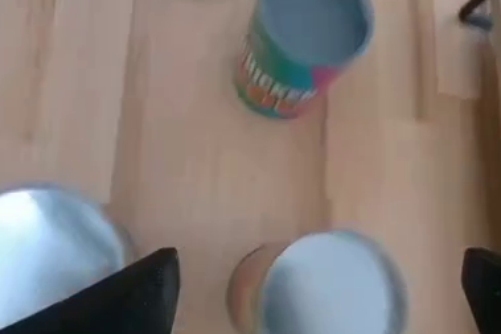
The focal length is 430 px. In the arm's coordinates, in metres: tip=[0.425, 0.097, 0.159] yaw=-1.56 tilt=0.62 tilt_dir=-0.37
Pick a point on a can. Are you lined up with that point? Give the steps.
Can: at (309, 33)
Spot straight below the gripper: (269, 271)
Gap right in the picture ~ 0.024 m
Gap up in the picture ~ 0.124 m
Picture right, in the arm's axes = (cos(yaw), sin(yaw)) = (cos(-1.56), sin(-1.56)) = (0.011, -1.000)
Picture up, in the arm's axes = (-sin(yaw), cos(yaw)) = (1.000, 0.011)
Move = gap right * picture right + gap up * picture up = 0.024 * (0.011, -1.000) + 0.124 * (1.000, 0.011) = (0.124, -0.023) m
New position = tip + move = (0.425, 0.097) + (0.124, -0.023) = (0.549, 0.074) m
Distance to move = sqrt(0.124**2 + (-0.023)**2) = 0.126 m
Lined up (within 0.02 m)? 0.126 >= 0.02, so no
